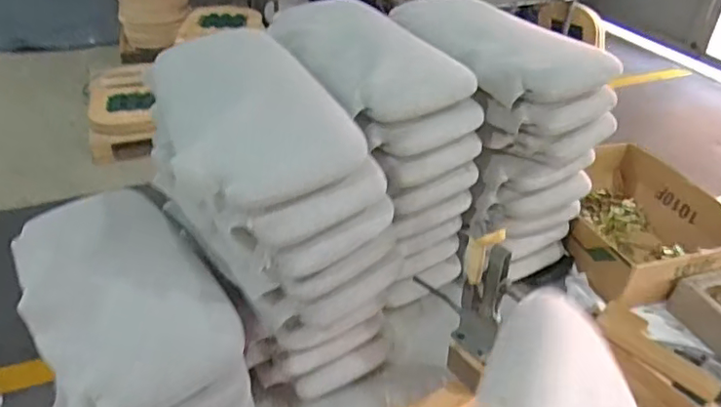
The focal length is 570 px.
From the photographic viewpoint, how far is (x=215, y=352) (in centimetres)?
72.3

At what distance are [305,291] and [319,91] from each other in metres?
0.282

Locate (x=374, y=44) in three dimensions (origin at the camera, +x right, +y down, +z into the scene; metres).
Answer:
(0.023, -0.261, 0.950)

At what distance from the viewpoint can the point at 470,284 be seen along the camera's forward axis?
80.7 cm

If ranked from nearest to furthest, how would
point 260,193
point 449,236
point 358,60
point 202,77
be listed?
point 260,193 < point 202,77 < point 358,60 < point 449,236

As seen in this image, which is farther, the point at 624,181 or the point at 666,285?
the point at 624,181

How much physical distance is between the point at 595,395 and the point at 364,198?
1.381 feet

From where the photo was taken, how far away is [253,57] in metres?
0.857

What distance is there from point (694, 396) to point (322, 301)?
56.7cm

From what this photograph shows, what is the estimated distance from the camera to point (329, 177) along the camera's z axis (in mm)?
712

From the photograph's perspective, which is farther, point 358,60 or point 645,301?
point 645,301

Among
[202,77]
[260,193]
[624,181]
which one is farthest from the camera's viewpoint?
[624,181]

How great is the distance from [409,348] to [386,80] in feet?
1.445

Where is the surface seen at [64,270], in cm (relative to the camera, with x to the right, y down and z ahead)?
(-40.5, 9.2, 76.7)

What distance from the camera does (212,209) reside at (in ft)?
2.497

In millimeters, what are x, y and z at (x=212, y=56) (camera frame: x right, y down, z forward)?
(-221, -219, 854)

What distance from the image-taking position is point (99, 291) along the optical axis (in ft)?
2.421

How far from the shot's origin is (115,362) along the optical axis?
2.207 ft

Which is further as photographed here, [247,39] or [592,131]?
[592,131]

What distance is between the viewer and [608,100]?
0.963m

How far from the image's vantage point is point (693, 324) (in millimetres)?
1013

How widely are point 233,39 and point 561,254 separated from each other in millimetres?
735

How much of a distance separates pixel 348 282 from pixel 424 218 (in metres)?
0.226
